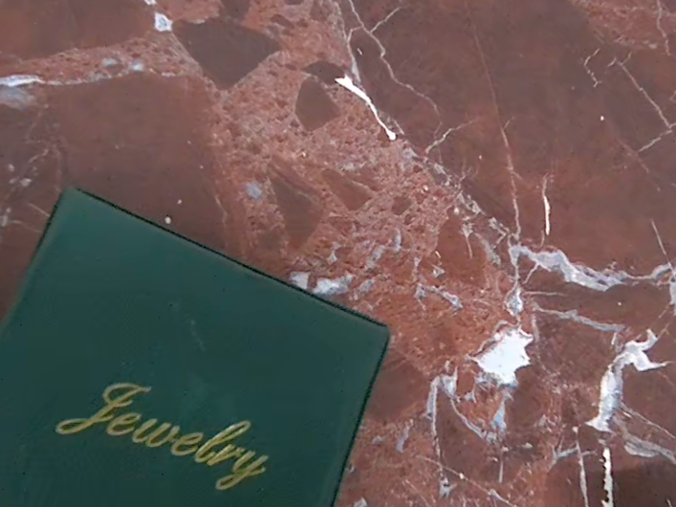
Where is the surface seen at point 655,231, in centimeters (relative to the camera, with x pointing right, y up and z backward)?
(11.9, 0.7, -23.8)

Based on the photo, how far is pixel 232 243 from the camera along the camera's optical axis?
0.642 feet

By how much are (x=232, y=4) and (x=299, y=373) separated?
126mm

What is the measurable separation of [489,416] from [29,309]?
0.134 meters

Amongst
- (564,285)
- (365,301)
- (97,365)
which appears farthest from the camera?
(564,285)

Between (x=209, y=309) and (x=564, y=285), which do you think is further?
(x=564, y=285)

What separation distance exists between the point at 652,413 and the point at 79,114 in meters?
0.206

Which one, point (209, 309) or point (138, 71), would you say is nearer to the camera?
point (209, 309)

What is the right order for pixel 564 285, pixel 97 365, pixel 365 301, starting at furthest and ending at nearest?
pixel 564 285
pixel 365 301
pixel 97 365

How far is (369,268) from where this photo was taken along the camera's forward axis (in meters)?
0.205

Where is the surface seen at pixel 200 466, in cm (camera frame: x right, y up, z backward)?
(-3.0, -4.4, -14.2)

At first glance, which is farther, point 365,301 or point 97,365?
point 365,301

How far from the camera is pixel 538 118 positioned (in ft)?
0.784

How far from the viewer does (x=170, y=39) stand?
210 millimetres

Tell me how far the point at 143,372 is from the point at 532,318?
12.9 cm

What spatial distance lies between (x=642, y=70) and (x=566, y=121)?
0.153ft

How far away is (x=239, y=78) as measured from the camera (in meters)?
0.212

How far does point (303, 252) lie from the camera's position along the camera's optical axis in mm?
201

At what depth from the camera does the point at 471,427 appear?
0.649ft

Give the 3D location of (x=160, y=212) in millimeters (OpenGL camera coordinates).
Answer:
(-52, 11, -193)

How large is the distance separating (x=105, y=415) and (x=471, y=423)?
110mm

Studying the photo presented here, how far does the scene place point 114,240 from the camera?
0.152 meters

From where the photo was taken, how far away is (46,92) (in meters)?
0.195
